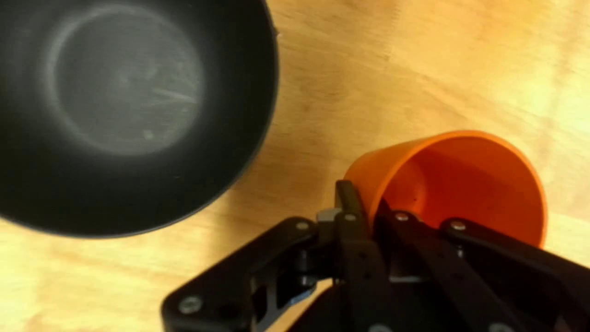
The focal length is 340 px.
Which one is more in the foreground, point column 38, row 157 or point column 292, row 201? point column 38, row 157
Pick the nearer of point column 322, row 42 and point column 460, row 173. point column 460, row 173
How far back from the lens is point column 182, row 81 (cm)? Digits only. 23
